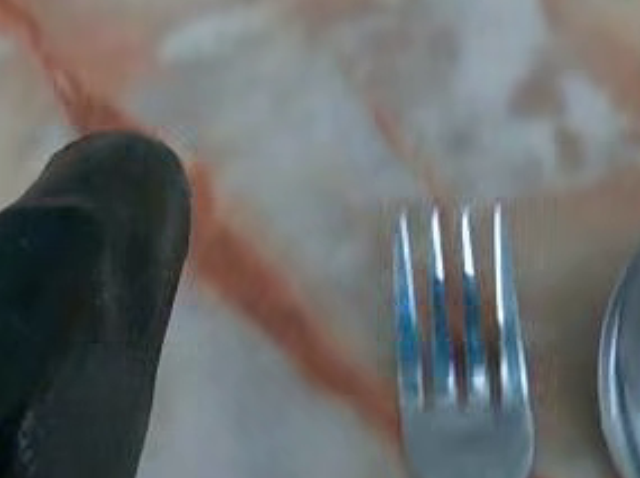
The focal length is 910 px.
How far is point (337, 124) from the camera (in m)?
0.20
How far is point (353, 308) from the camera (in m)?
0.18
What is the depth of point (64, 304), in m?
0.07
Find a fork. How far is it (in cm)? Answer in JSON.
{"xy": [468, 431], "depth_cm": 16.4}
